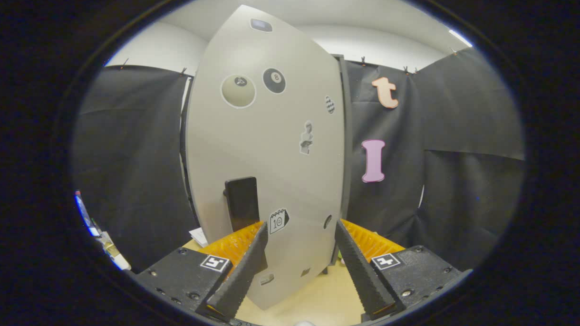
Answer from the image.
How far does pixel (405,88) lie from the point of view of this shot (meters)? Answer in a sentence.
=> The estimated depth of pixel (405,88) from the camera is 0.730m.
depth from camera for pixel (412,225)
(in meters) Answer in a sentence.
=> Relative to the camera, pixel (412,225) sits at a depth of 0.804m.
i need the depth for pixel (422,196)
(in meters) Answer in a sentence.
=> In this image, the depth of pixel (422,196) is roughly 0.768m.
